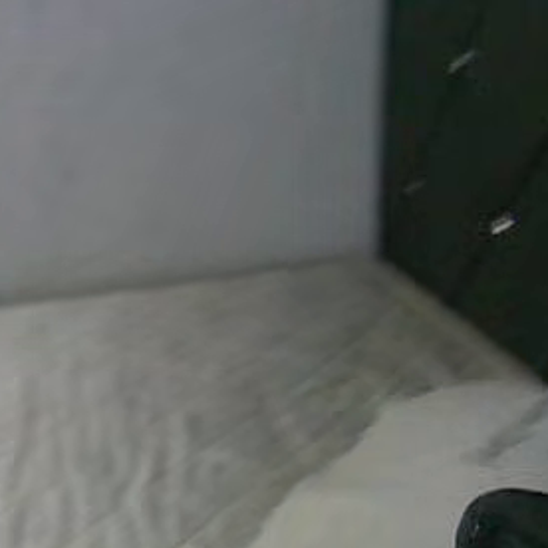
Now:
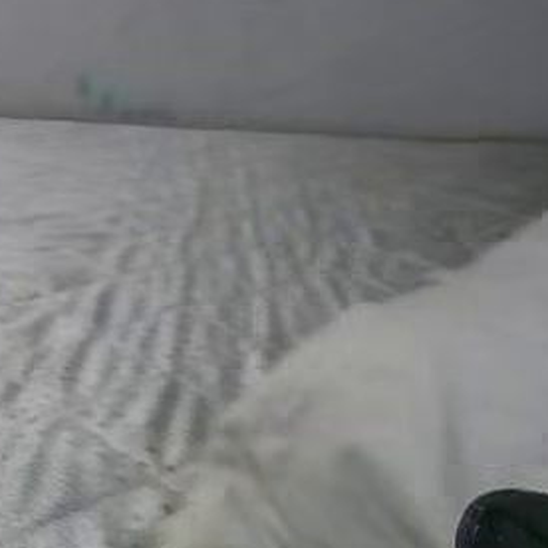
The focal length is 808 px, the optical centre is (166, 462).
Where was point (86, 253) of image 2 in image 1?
out of view
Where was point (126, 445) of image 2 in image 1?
out of view
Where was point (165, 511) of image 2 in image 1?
out of view
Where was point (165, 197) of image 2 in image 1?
out of view
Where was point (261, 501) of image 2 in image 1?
out of view
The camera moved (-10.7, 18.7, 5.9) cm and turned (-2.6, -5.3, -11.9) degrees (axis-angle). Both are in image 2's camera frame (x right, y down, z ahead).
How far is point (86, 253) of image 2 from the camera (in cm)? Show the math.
In image 1: out of view, so can't triangulate
Estimated depth ~ 83.2 cm
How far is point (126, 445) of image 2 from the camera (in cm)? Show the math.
In image 1: out of view, so can't triangulate
Estimated depth ~ 52.6 cm
